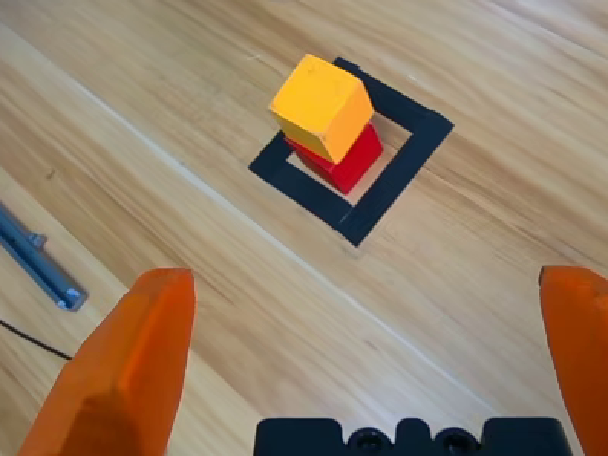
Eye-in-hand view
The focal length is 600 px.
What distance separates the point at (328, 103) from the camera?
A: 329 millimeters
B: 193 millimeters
A
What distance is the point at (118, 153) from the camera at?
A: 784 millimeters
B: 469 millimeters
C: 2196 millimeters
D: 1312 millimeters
B
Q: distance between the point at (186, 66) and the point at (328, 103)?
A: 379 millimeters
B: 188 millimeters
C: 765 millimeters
B
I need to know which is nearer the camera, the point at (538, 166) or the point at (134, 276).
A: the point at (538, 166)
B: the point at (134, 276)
A
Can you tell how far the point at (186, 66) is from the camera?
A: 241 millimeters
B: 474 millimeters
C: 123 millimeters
B
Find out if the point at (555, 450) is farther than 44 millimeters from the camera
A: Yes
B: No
A
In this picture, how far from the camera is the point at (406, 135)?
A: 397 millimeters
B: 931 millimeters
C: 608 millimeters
A
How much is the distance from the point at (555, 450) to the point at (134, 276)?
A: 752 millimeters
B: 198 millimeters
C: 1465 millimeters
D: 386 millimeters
D
